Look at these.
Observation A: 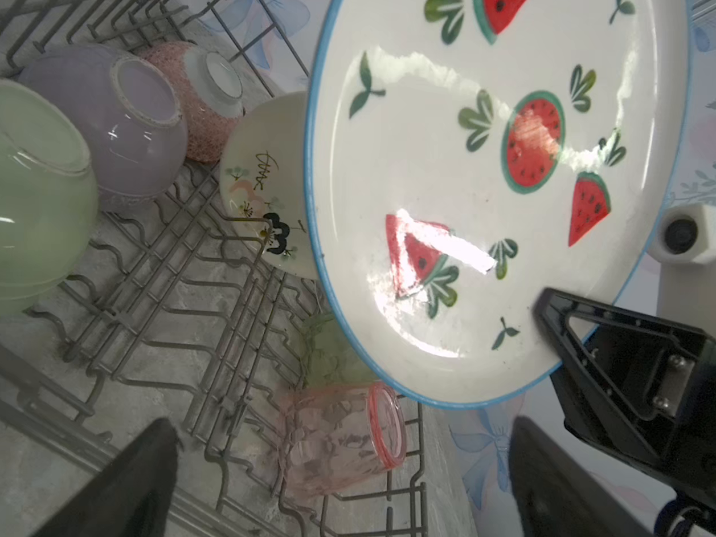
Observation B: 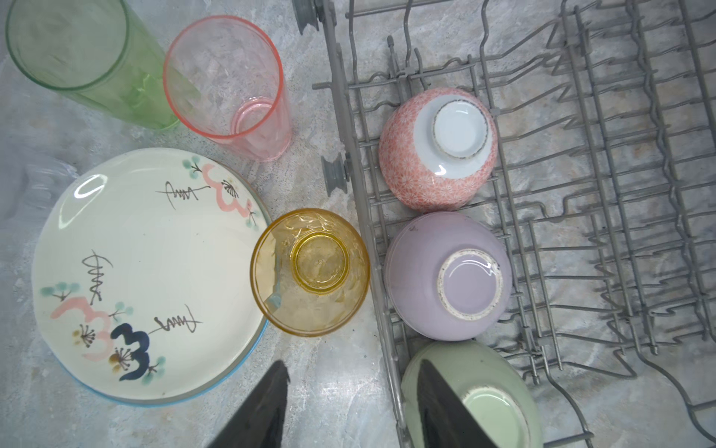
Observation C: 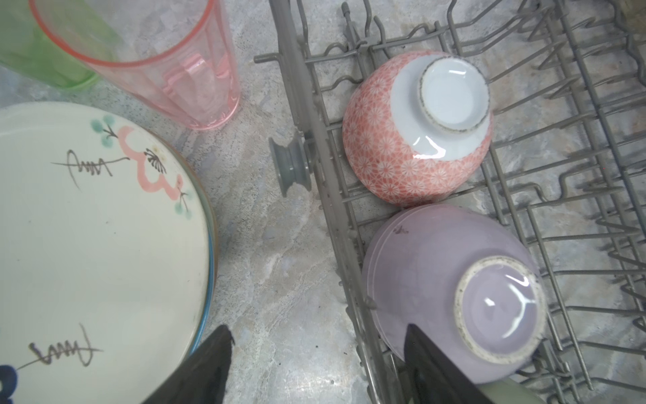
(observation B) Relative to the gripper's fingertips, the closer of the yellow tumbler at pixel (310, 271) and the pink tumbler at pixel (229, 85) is the yellow tumbler.
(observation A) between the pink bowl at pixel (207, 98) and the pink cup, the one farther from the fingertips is the pink bowl.
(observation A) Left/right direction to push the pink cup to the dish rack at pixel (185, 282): left.
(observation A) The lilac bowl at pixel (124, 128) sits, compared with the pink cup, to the left in the photo.
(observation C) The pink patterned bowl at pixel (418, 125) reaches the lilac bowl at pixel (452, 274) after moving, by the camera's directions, 0.2 inches to the right, 3.2 inches down and 1.0 inches back.
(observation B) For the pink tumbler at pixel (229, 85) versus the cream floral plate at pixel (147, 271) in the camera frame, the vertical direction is up.
